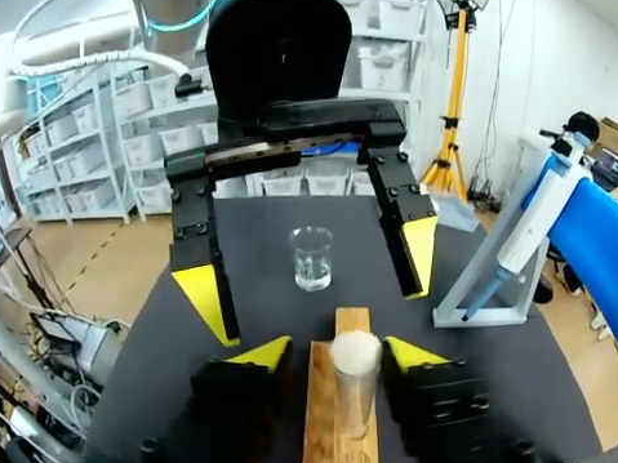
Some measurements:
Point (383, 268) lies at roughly 46 centimeters from the camera.
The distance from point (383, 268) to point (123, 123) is 227 centimeters.
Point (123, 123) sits 169 centimeters from the camera.
